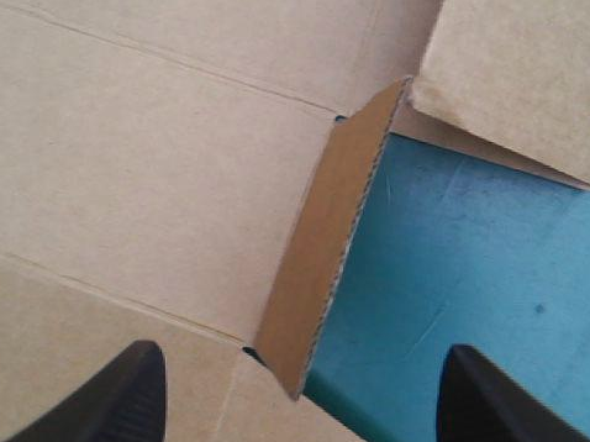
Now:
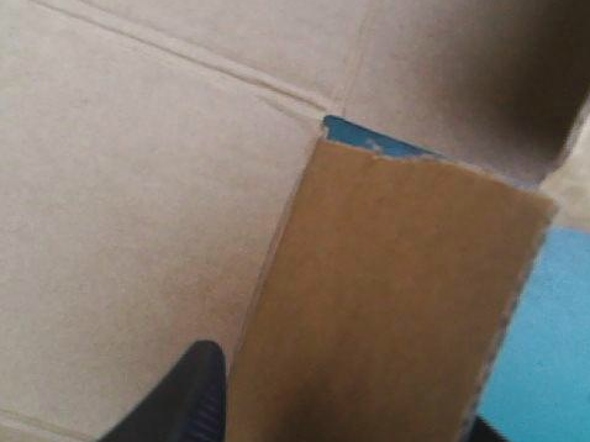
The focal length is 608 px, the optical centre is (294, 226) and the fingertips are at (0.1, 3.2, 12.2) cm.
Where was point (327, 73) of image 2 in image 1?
[337, 91]
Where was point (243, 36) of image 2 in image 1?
[287, 72]
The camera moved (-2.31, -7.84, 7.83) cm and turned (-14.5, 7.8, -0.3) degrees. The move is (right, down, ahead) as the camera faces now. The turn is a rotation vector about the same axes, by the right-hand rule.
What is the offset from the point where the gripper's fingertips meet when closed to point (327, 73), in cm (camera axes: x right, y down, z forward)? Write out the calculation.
Same point in image 1: (337, 91)
Lens distortion: small
With the camera's turn undone = (337, 91) rotated by (14.5, -7.8, 0.3) degrees = (255, -84)
Disparity in y = -84 − 73 = -157 px
Pixels from centre = -84 − 226 = -310 px
Depth = (focal length × move down − pixels from centre × move ahead) / disparity = (608 × (-7.84) − (-310) × 7.83) / (-157) = (-4766.72 − (-2427.3)) / (-157) = -2339.42 / (-157) = 14.9 cm
Right of the camera = (x − centre x) × depth / focal length = (327 − 294) × 14.9 / 608 = 0.8 cm
Down from the camera = (y − centre y) × depth / focal length = (73 − 226) × 14.9 / 608 = -3.7 cm
Offset = (right, down, depth) − fingertips = (0.8, -3.7, 14.9) − (0.1, 3.2, 12.2) = (0.7, -6.9, 2.7) cm
Would closing now pinch that exact spot? no
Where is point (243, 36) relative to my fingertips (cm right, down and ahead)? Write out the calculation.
Same point in image 1: (287, 72)
Lens distortion: small
With the camera's turn undone = (287, 72) rotated by (14.5, -7.8, 0.3) degrees = (199, -111)
Disparity in y = -111 − 36 = -147 px
Pixels from centre = -111 − 226 = -337 px
Depth = (focal length × move down − pixels from centre × move ahead) / disparity = (608 × (-7.84) − (-337) × 7.83) / (-147) = (-4766.72 − (-2638.71)) / (-147) = -2128.01 / (-147) = 14.5 cm
Right of the camera = (x − centre x) × depth / focal length = (243 − 294) × 14.5 / 608 = -1.2 cm
Down from the camera = (y − centre y) × depth / focal length = (36 − 226) × 14.5 / 608 = -4.5 cm
Offset = (right, down, depth) − fingertips = (-1.2, -4.5, 14.5) − (0.1, 3.2, 12.2) = (-1.3, -7.7, 2.3) cm
Would closing now pinch that exact spot? no
